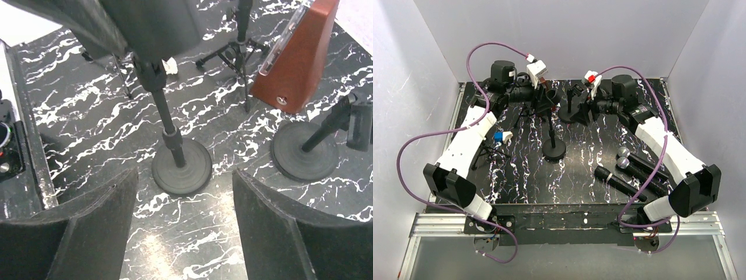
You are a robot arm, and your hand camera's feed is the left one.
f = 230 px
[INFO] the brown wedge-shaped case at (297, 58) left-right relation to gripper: right
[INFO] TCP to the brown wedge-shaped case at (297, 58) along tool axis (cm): 24
